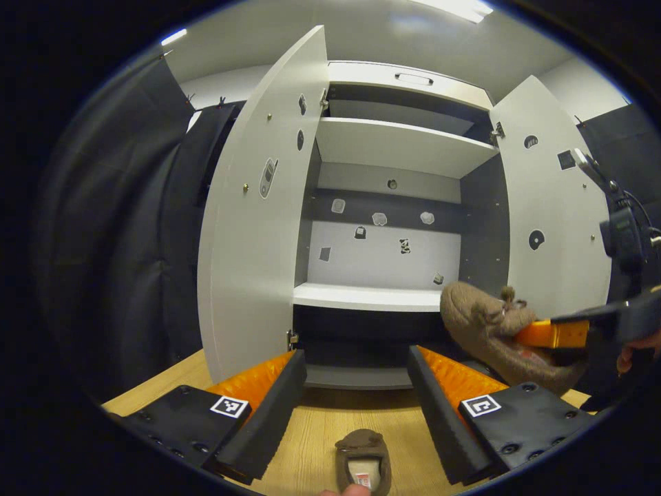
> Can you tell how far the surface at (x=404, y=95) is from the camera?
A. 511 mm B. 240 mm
A
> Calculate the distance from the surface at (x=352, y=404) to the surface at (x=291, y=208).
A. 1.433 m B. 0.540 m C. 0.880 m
B
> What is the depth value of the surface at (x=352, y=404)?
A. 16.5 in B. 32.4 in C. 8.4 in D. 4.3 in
A
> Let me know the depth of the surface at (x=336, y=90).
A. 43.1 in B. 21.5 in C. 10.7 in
B
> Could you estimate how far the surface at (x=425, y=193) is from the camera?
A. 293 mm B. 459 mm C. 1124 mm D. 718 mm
D
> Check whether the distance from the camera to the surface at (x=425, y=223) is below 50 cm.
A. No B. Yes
A
